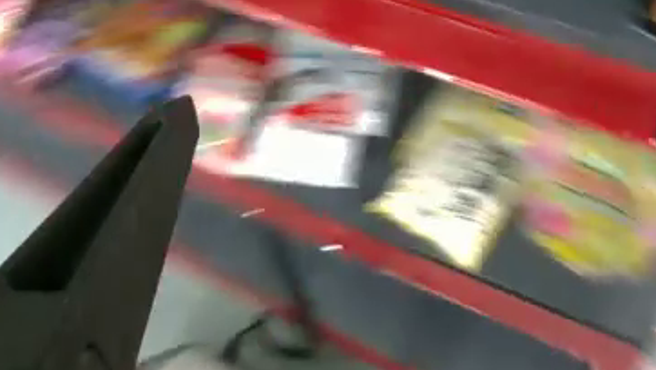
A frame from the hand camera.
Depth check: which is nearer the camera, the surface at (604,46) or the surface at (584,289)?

the surface at (604,46)

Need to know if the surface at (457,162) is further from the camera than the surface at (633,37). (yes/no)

yes

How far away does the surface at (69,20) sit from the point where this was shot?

about 35.9 in

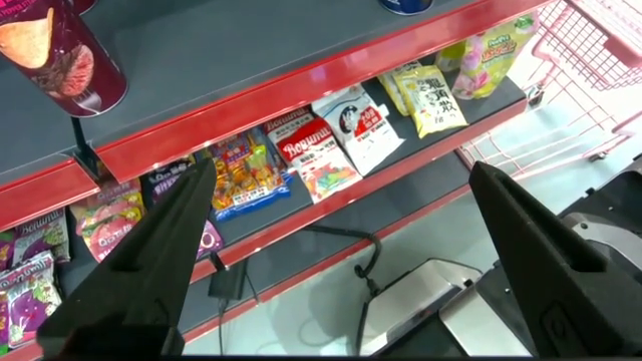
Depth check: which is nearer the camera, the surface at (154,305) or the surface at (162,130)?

the surface at (154,305)

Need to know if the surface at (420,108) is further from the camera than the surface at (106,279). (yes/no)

yes

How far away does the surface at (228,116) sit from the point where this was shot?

about 12.9 in

